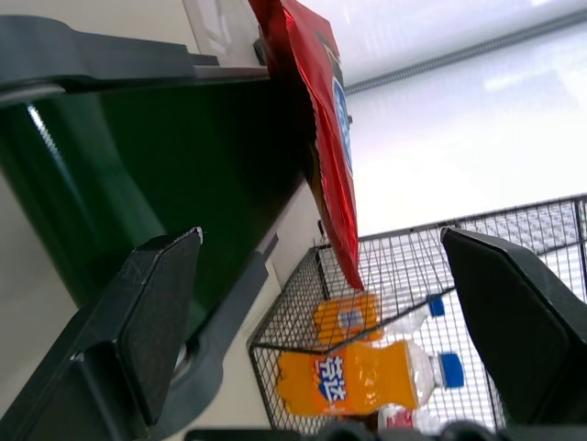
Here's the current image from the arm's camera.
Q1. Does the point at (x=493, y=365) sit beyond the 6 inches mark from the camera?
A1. No

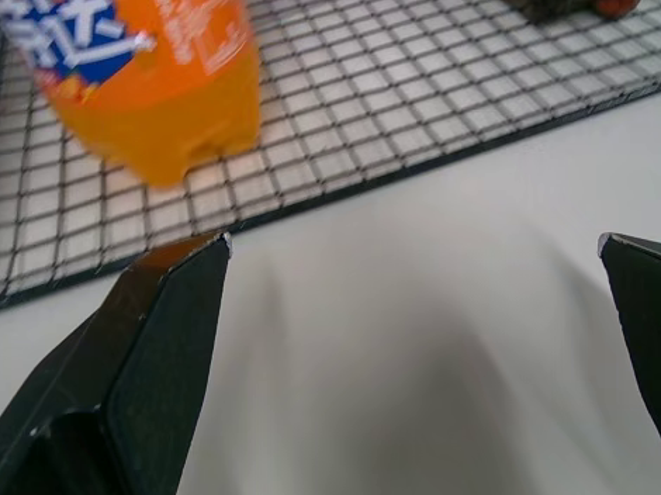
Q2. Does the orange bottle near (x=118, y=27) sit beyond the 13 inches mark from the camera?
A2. No

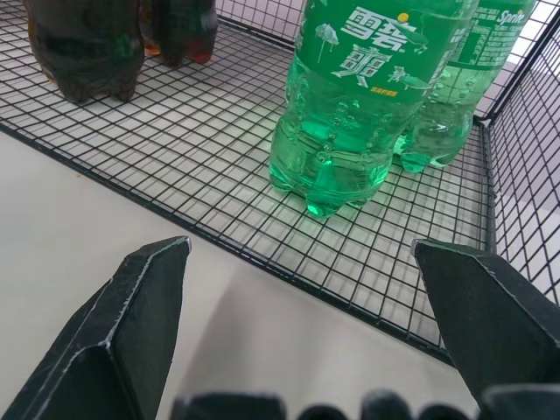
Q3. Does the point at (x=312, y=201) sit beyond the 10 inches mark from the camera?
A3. No

